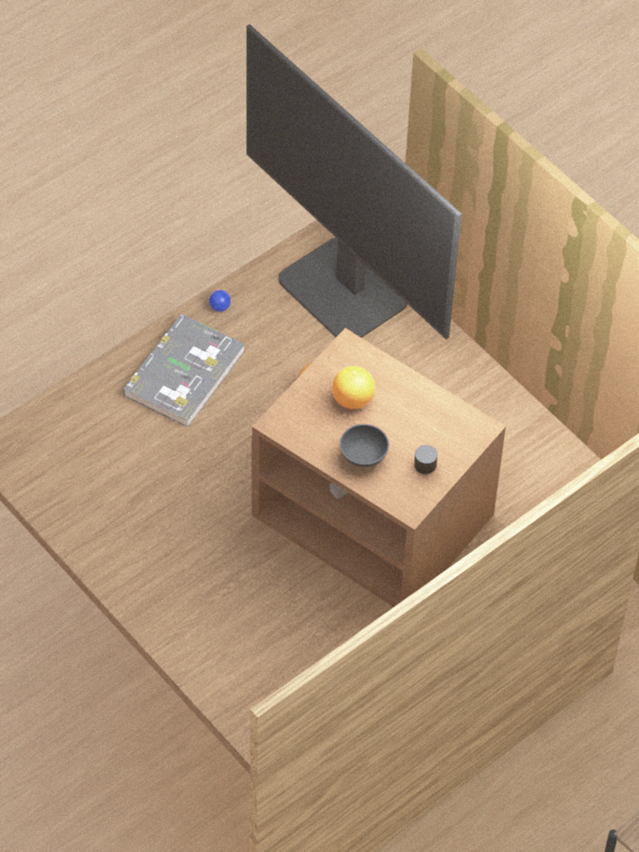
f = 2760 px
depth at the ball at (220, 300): 5.3 m
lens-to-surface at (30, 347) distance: 6.1 m
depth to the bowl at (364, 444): 4.8 m
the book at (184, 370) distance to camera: 5.2 m
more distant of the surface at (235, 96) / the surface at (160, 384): the surface at (235, 96)
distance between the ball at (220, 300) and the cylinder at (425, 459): 0.7 m
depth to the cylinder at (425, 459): 4.8 m
